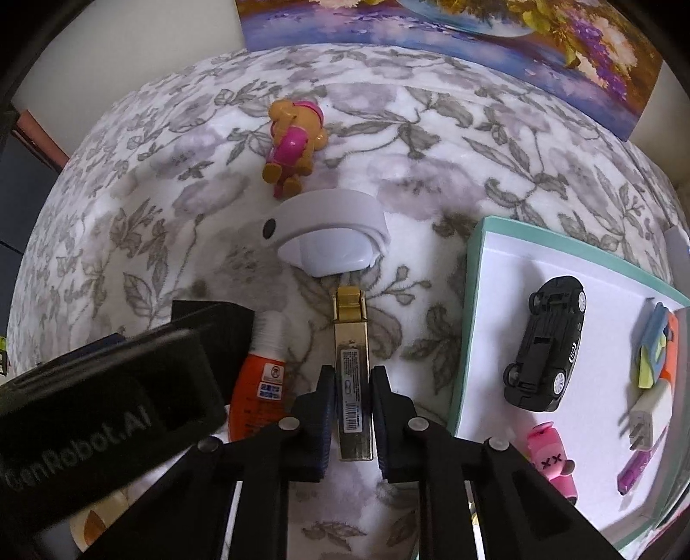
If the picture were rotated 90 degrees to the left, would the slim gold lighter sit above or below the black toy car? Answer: below
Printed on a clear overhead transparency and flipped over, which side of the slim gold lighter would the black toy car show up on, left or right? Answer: left
